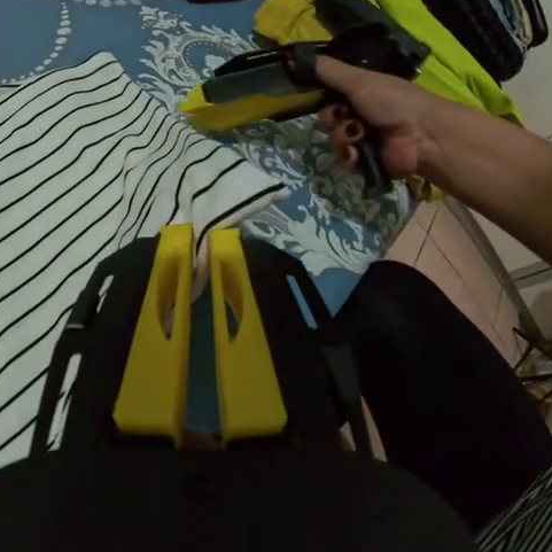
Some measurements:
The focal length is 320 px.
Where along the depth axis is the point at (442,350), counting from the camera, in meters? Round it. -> Estimated at 0.42 m.
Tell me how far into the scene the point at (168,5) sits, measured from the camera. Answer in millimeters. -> Estimated at 473 mm.
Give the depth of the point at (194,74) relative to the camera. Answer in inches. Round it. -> Approximately 18 in.
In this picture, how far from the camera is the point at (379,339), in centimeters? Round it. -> About 44 cm from the camera.
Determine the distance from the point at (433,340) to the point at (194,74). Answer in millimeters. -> Straight line: 539 mm.
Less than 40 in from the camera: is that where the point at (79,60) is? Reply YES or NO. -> YES
